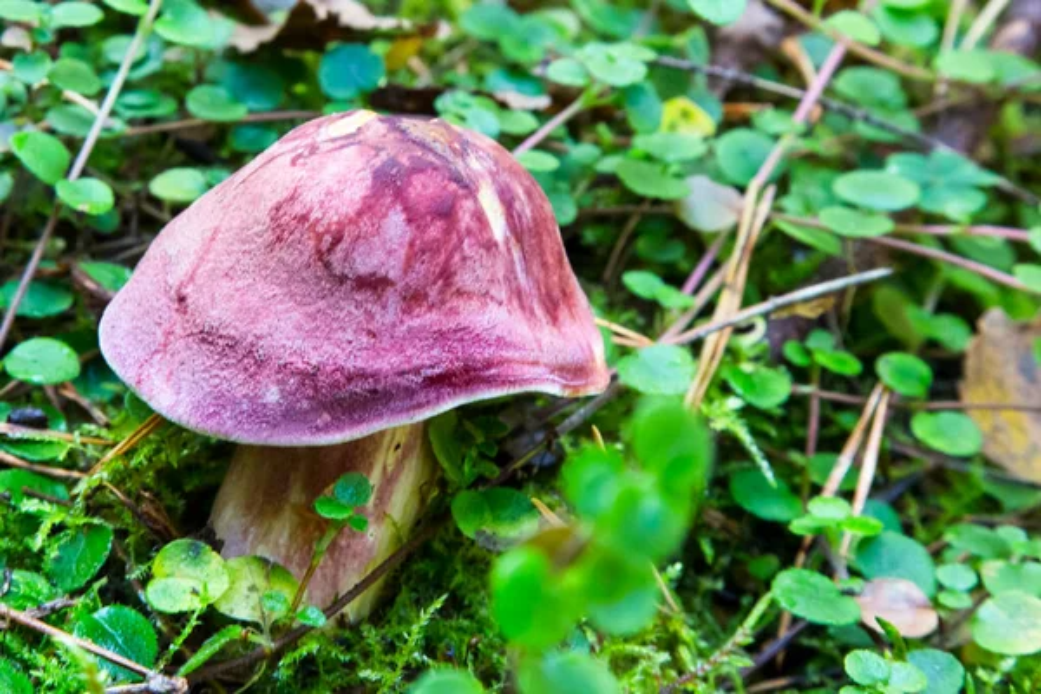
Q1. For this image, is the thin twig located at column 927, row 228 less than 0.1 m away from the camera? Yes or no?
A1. no

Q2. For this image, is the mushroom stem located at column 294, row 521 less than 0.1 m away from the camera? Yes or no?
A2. no

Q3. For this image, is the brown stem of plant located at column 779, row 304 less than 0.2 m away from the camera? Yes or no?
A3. no

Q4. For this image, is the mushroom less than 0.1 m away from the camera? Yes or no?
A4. no

